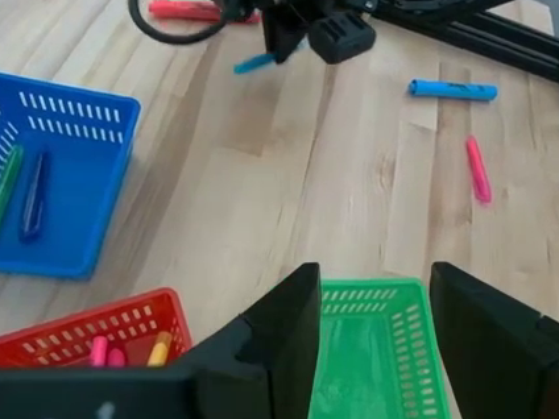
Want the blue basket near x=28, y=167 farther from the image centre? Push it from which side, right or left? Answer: Right.
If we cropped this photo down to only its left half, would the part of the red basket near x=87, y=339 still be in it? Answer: Yes.
